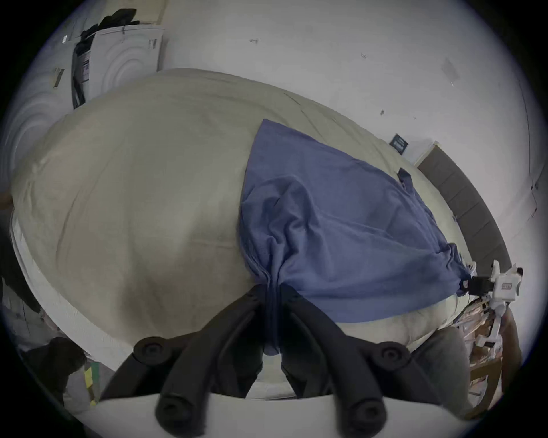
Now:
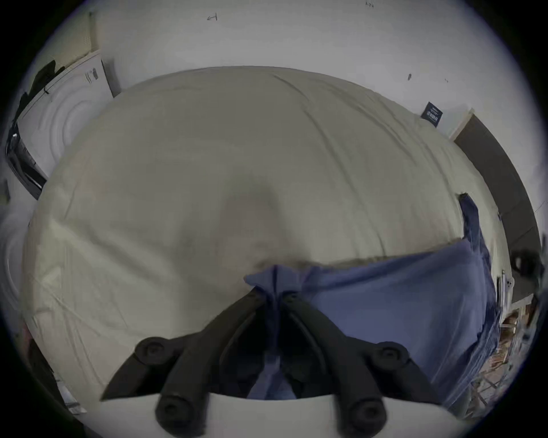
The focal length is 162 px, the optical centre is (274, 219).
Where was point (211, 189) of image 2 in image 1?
[261, 113]
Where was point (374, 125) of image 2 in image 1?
[338, 127]
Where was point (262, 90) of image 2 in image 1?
[278, 97]
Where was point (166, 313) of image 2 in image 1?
[240, 129]
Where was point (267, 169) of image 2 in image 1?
[283, 117]
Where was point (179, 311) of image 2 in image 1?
[248, 130]
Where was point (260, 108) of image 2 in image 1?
[278, 102]
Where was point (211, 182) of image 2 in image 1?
[261, 112]
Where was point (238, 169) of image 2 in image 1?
[272, 113]
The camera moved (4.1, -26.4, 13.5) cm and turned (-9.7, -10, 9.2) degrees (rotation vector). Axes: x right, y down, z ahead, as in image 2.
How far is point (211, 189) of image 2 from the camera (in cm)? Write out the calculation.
In image 1: (261, 113)
Lens distortion: too large to triangulate
Depth: about 14.7 cm
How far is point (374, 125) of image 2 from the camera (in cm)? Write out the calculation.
In image 1: (338, 127)
Lens distortion: too large to triangulate
Depth: about 26.9 cm
